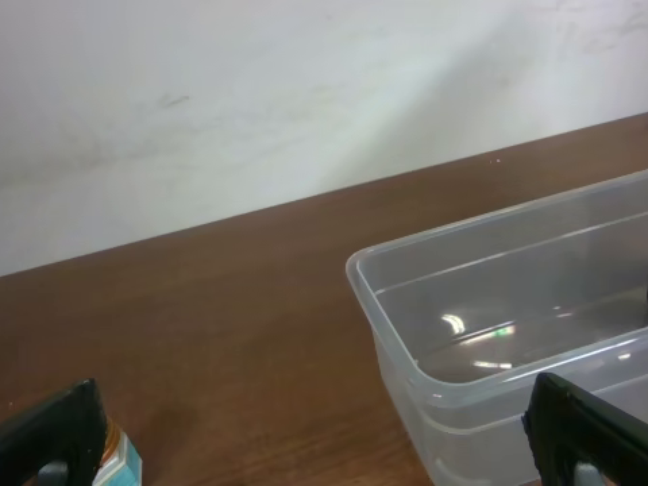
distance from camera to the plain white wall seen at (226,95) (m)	0.546
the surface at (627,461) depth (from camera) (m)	0.066
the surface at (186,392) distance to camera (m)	0.342
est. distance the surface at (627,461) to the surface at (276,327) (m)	0.341
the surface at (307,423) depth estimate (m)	0.299
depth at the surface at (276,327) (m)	0.393
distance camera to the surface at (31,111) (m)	0.508
